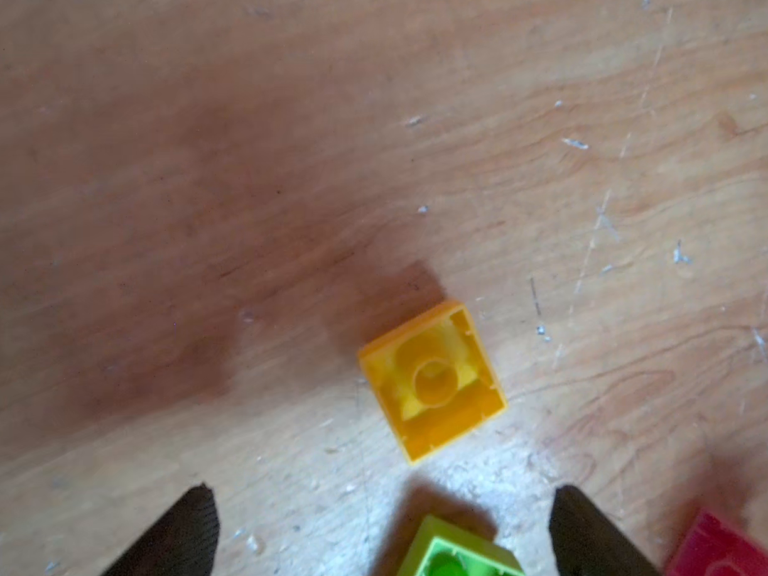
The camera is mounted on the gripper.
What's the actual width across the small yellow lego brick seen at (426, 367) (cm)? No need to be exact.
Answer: Maybe 3 centimetres.
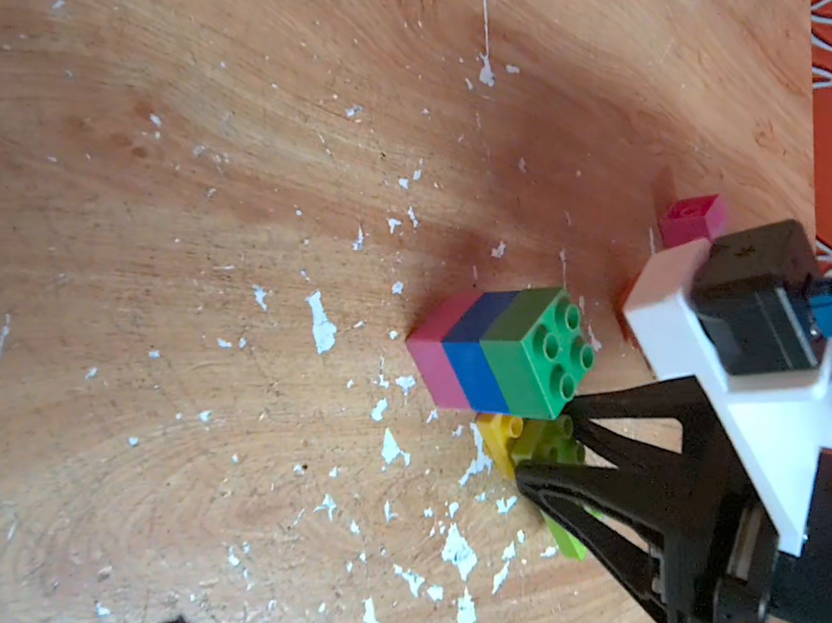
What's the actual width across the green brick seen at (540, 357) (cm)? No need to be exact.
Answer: Maybe 3 centimetres.
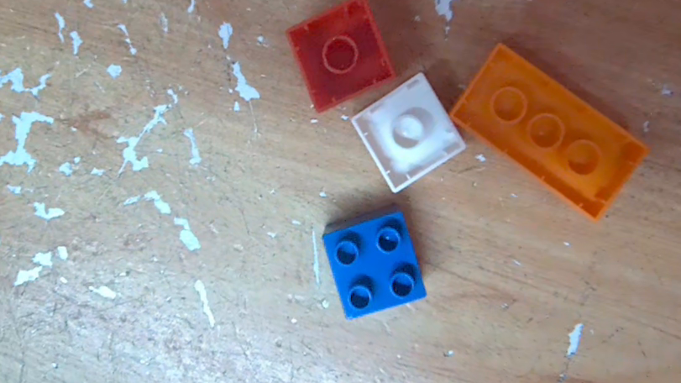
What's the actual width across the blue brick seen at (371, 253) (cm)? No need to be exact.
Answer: Maybe 3 centimetres.
